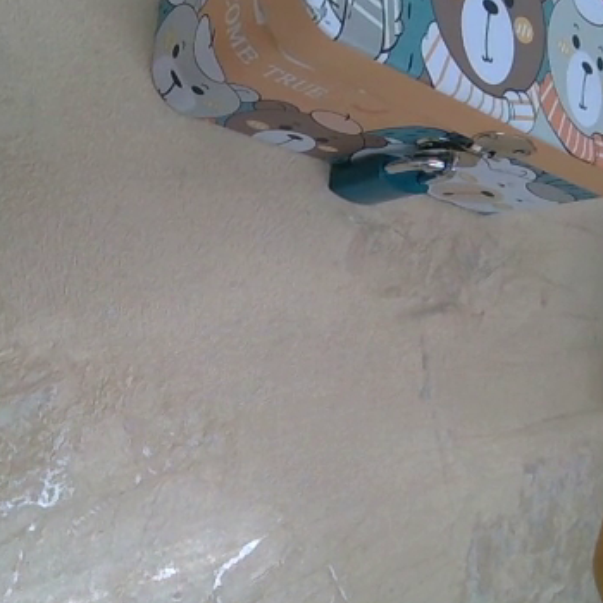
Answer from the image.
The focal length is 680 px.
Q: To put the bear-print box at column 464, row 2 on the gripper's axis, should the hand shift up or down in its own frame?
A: Up
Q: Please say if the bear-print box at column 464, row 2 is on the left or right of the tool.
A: Right
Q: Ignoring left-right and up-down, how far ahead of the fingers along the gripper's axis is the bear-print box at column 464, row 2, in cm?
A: 12.2 centimetres
